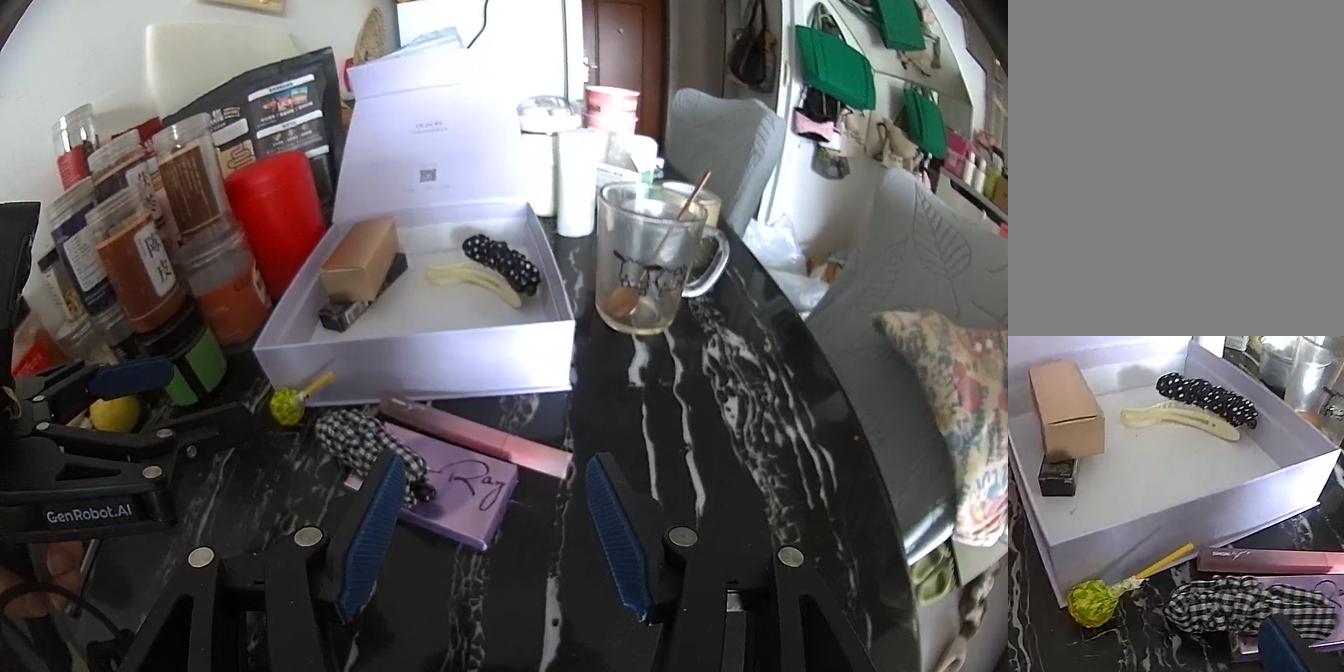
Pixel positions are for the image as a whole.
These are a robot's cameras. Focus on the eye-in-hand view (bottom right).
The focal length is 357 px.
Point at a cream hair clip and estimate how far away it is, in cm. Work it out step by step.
Pixel: (1182, 420)
Edge pixels: (1123, 409), (1234, 425)
Apparent span = √((1234 − 1123)² + (425 − 409)²) = 112 px
Physical span ≈ 10.3 cm
Depth = focal length × physical span ÷ apparent span = 357 × 10.3 ÷ 112 = 32.8 cm
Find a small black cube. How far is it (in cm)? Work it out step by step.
Pixel: (1059, 475)
Edge pixels: (1038, 477), (1075, 477)
Apparent span = 1075 − 1038 = 37 px
Physical span ≈ 2.7 cm
Depth = focal length × physical span ÷ apparent span = 357 × 2.7 ÷ 37 = 26.1 cm
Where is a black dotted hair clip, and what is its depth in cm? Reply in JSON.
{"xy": [1208, 400], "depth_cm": 30.6}
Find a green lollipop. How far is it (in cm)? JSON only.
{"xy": [1093, 602], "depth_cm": 18.7}
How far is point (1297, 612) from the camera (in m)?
0.17
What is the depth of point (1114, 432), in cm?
32.5
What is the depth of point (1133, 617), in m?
0.21
